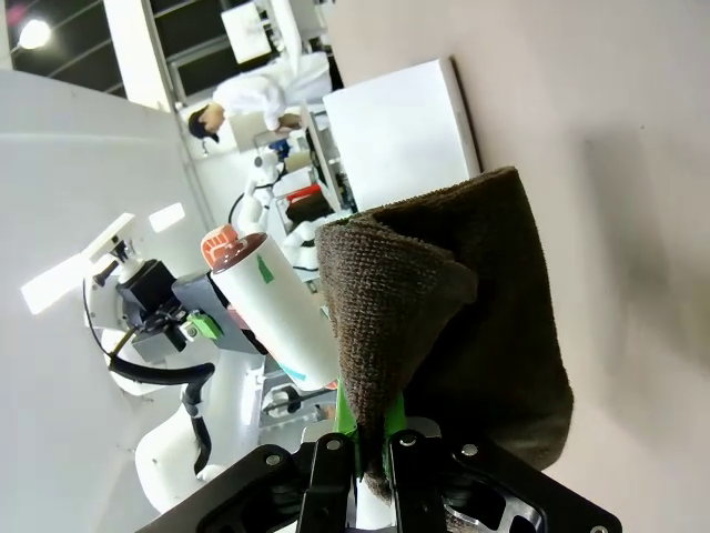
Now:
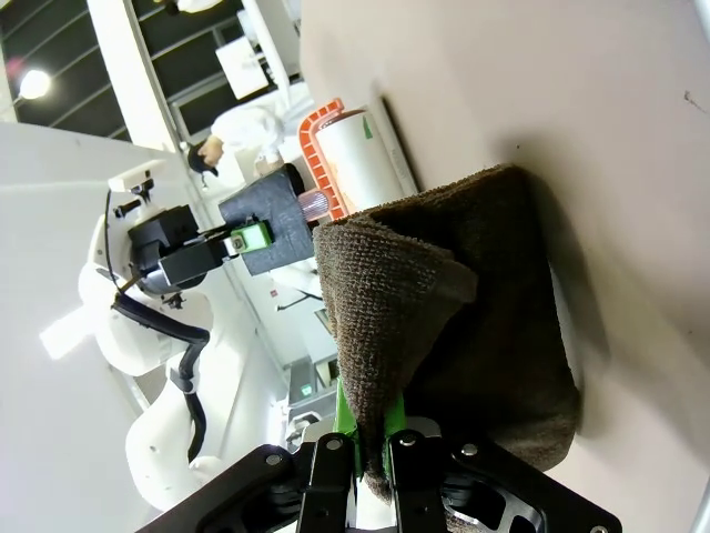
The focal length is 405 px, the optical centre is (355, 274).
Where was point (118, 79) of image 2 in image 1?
[118, 35]
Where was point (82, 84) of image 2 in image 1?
[82, 38]
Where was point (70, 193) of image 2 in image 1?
[62, 146]
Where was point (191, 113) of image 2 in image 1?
[189, 75]
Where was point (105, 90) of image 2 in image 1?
[105, 45]
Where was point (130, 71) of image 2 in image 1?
[132, 28]
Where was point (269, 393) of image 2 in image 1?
[244, 361]
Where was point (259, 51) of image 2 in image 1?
[264, 17]
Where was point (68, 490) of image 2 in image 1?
[40, 451]
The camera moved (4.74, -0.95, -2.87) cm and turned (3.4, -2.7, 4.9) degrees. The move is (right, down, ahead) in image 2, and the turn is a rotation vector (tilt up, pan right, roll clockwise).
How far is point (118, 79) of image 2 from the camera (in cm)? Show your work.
In image 1: (118, 35)
Lens distortion: too large to triangulate
Depth by eye ≈ 475.6 cm
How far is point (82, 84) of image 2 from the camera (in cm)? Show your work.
In image 1: (82, 38)
Lens distortion: too large to triangulate
Depth by eye ≈ 465.5 cm
